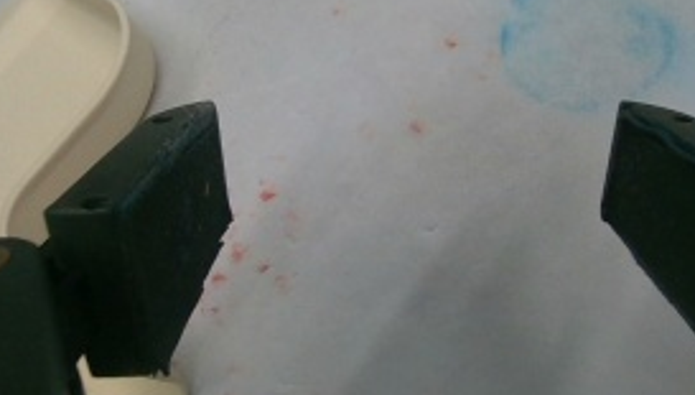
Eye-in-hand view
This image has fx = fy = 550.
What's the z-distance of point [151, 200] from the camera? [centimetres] The camera is 8.2 cm from point [151, 200].
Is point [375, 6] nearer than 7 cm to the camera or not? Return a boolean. False
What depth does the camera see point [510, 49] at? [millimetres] The camera is 153 mm from point [510, 49].
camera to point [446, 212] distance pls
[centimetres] It's about 14.0 cm away.
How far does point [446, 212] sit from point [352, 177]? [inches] I get 1.1 in.
